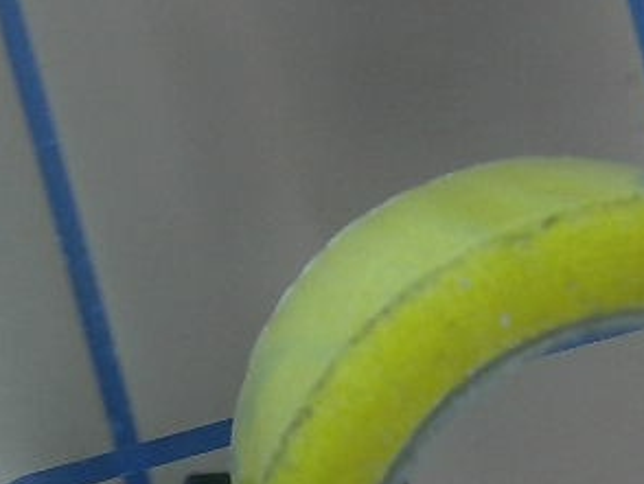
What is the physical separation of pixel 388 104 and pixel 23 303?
0.158 meters

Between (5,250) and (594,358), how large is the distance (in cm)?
23.3

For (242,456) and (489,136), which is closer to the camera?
(242,456)

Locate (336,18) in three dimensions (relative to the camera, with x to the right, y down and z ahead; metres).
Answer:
(0.005, -0.085, 0.389)

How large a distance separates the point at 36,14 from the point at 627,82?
23.1 cm

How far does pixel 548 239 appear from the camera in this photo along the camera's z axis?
0.132 m

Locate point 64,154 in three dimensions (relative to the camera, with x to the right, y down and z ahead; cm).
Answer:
(-9.6, -3.2, 37.4)

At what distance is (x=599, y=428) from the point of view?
42.4 centimetres

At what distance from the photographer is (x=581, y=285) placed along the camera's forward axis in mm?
134

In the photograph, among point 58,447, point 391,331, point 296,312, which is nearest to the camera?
point 391,331

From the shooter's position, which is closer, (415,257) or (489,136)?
(415,257)

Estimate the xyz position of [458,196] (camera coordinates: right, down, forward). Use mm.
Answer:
(20, -7, 154)

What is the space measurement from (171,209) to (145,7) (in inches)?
3.00

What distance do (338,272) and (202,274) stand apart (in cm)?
23.7

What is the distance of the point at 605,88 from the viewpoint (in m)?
0.412

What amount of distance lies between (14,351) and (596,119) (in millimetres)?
242

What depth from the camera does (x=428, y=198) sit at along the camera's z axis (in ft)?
0.529

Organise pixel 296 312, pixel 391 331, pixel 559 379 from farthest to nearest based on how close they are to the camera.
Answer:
1. pixel 559 379
2. pixel 296 312
3. pixel 391 331

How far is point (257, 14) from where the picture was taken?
38.3cm

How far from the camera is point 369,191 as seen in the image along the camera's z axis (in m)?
0.398

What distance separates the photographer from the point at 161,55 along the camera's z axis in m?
0.377

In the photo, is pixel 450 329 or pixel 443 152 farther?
pixel 443 152

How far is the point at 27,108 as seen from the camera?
1.213 ft
